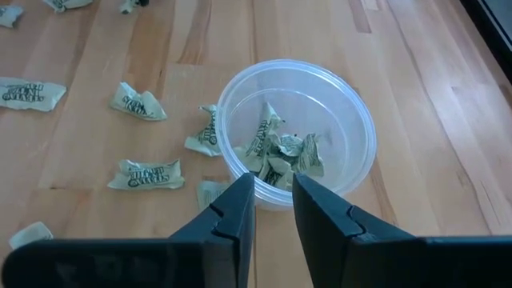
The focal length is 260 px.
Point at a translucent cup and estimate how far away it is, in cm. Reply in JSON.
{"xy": [340, 118], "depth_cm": 19.9}
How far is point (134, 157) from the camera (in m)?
0.23
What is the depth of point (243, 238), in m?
0.07
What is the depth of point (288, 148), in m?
0.21
